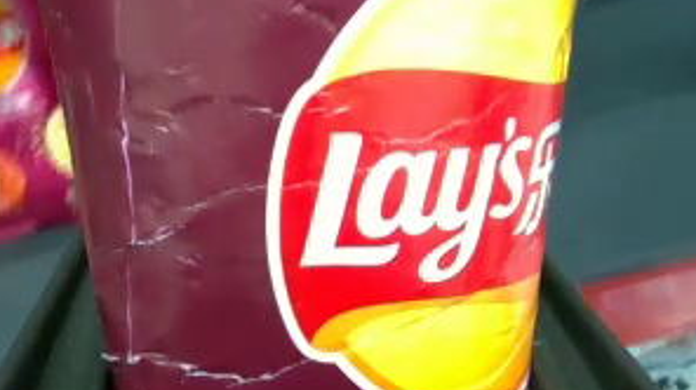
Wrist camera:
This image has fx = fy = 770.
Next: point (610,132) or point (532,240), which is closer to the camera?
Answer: point (532,240)
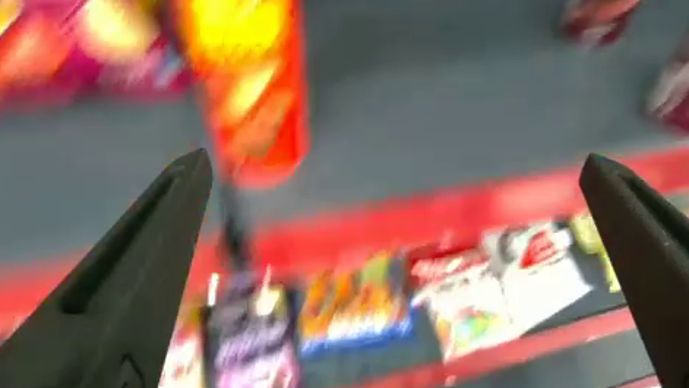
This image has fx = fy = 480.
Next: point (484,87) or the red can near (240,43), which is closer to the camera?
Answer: the red can near (240,43)
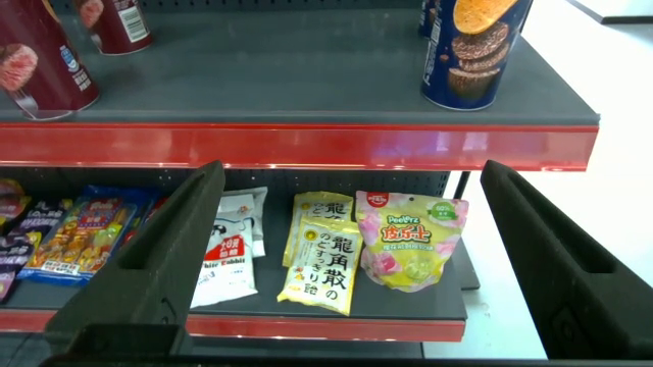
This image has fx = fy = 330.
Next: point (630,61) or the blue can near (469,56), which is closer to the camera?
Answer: the blue can near (469,56)
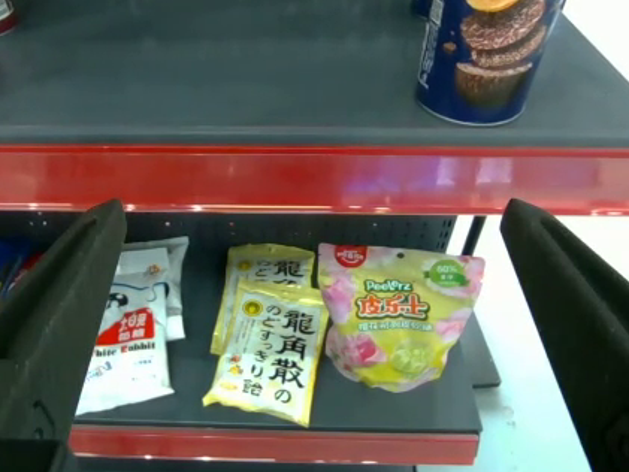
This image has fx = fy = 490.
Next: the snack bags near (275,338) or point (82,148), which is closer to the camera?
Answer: point (82,148)
